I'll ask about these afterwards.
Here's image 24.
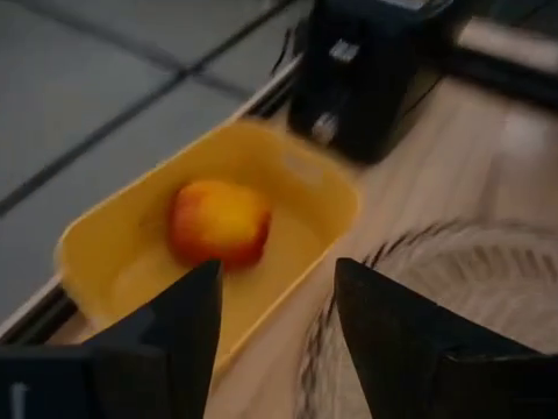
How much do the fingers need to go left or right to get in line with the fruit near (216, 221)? 1.5 in left
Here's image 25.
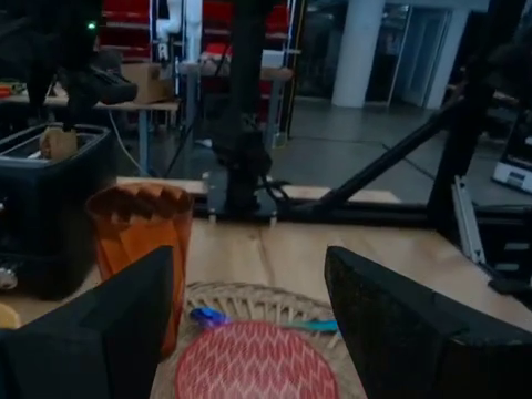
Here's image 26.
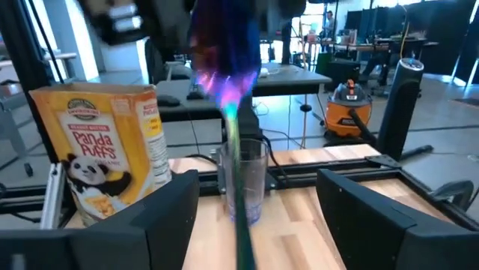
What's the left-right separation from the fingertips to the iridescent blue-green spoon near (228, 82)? 0.6 in left
